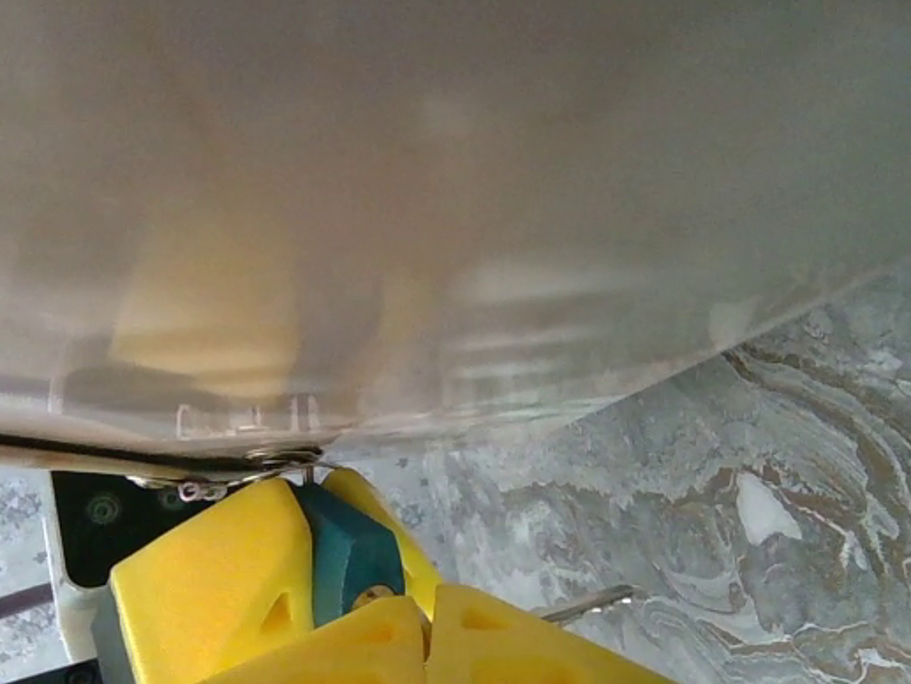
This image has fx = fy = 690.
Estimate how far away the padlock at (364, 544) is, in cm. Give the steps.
Physical size ≈ 1.3 cm
Edges: (314, 553), (396, 540)
Size in the image = sqrt((396 - 314)^2 + (553 - 540)^2) = 83 px
Depth = focal length * physical size / size in the image = 690 * 1.3 / 83 = 10.8 cm
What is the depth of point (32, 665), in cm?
67.8
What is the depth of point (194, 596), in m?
0.106
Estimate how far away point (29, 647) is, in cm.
68.3
